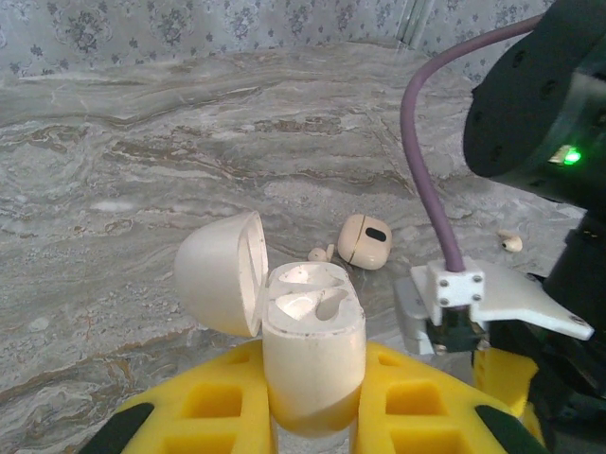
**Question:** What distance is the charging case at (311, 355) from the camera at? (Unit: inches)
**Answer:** 2.5

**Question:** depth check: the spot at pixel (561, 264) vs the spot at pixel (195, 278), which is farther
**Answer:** spot at pixel (561, 264)

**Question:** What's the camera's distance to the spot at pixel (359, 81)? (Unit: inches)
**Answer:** 23.5

